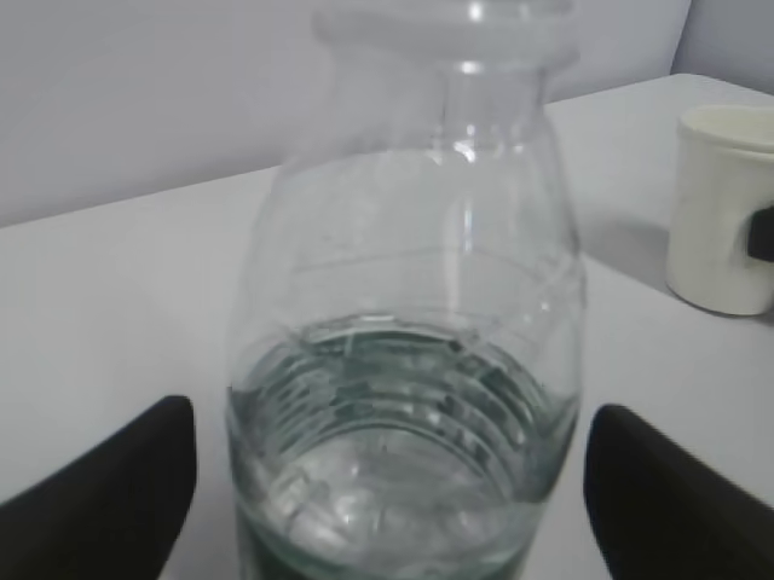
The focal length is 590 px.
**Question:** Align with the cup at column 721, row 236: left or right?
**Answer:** right

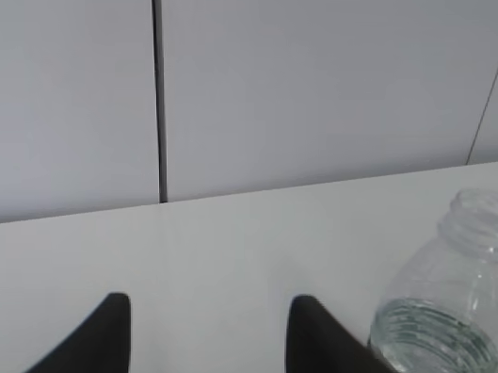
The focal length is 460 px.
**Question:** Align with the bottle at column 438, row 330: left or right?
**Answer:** right

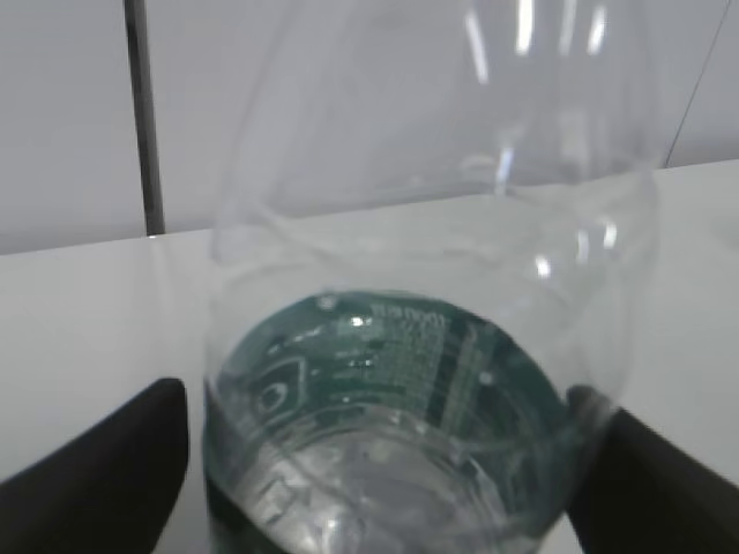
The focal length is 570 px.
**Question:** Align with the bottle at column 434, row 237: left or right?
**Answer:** right

